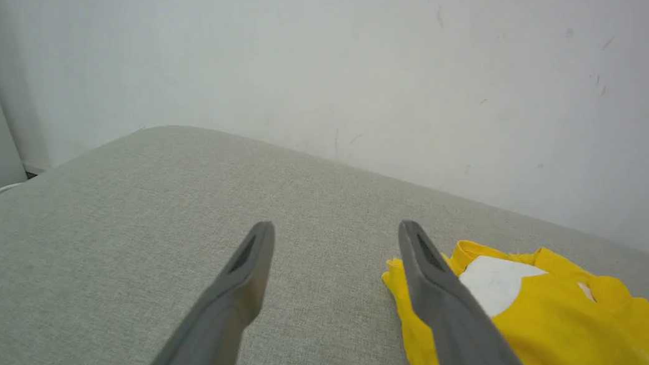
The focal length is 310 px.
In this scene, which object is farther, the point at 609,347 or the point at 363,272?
the point at 363,272

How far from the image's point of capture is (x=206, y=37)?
0.60 meters

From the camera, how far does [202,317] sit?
6.8cm

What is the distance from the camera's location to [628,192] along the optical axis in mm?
545

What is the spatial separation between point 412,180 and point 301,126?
0.843 ft

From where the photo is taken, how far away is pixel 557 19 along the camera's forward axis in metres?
0.45

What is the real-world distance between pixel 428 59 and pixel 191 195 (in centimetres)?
43.5

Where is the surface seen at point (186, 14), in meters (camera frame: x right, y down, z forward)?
(-0.255, -0.310, 0.587)

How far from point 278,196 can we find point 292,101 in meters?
0.32

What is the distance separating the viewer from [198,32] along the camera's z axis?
59.9 centimetres

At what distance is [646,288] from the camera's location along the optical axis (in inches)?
12.73

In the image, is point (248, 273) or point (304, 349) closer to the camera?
point (248, 273)

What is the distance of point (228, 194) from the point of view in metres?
0.34

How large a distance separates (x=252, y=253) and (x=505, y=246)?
347 millimetres

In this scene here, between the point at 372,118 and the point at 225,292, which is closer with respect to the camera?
the point at 225,292

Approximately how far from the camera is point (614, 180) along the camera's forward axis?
0.54 meters

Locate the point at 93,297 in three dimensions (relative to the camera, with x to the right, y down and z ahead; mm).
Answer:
(-157, 78, 217)

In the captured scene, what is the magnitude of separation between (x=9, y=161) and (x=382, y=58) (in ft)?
3.17

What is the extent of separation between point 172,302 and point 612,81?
2.237 feet

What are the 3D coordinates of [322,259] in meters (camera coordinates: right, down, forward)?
(-0.002, 0.067, 0.272)

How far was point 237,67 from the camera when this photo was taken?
614mm

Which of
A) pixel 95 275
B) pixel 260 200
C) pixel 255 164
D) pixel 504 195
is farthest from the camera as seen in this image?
pixel 504 195

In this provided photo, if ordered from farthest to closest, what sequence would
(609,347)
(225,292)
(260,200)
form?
(260,200)
(609,347)
(225,292)
